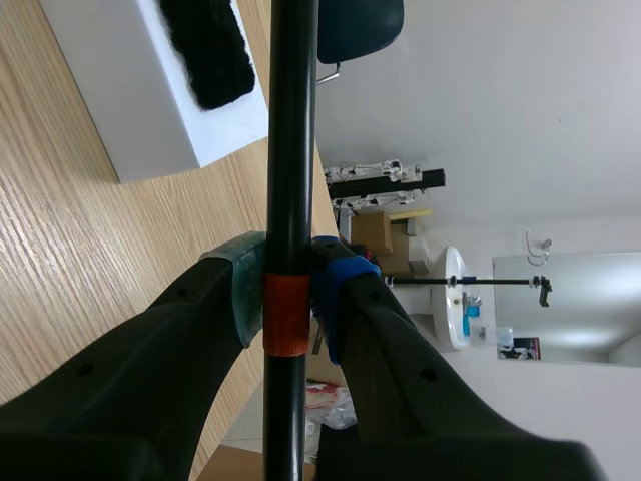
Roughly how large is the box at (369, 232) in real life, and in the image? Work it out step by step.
True size ≈ 25.3 cm
Edge pixels: (368, 214), (372, 254)
Size in pixels = √((372 - 368)² + (254 - 214)²) = 40 px
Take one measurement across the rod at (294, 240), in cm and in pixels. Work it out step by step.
True size ≈ 1.1 cm
Edge pixels: (267, 239), (310, 241)
Size in pixels = √((310 - 267)² + (241 - 239)²) = 43 px
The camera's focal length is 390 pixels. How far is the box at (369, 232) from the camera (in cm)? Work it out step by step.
Depth = focal length · true size / size in pixels = 390 · 25.3 / 40 = 246.7 cm
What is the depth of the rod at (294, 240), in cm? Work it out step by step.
Depth = focal length · true size / size in pixels = 390 · 1.1 / 43 = 10.0 cm
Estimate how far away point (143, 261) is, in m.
0.309
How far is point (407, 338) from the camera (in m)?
0.074
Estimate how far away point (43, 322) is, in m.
0.239
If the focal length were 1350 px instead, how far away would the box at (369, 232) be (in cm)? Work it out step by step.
Depth = focal length · true size / size in pixels = 1350 · 25.3 / 40 = 853.9 cm
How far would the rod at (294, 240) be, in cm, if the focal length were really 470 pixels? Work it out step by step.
Depth = focal length · true size / size in pixels = 470 · 1.1 / 43 = 12.0 cm
